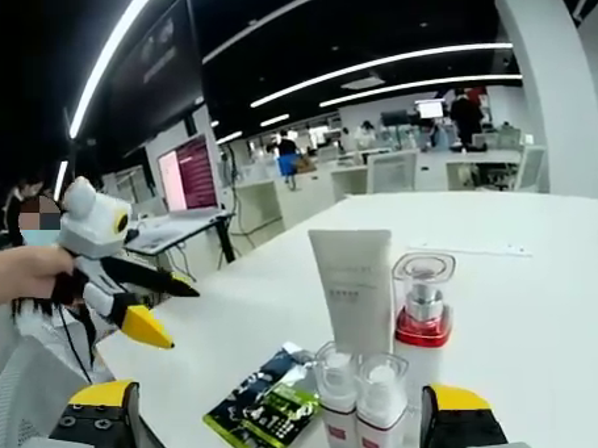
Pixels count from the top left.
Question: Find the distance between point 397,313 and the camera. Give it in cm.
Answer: 16.8 centimeters

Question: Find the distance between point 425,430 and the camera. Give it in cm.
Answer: 7.2 centimeters

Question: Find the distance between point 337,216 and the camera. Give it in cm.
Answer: 100.9 centimeters

